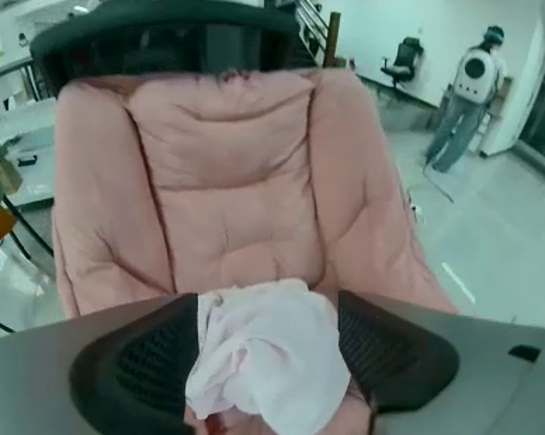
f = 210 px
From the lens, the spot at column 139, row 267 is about 14.2 inches away.
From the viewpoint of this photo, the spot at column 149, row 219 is 14.9 inches away.
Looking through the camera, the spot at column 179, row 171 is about 15.2 inches away.
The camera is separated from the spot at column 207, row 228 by 16.8 inches.
